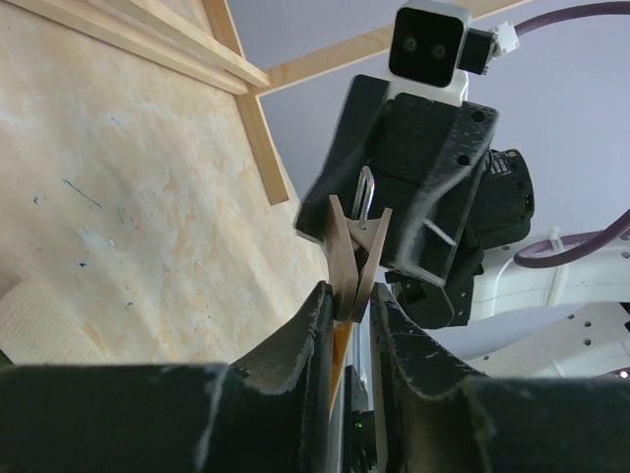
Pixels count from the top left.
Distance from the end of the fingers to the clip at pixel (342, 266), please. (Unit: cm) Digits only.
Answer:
1.3
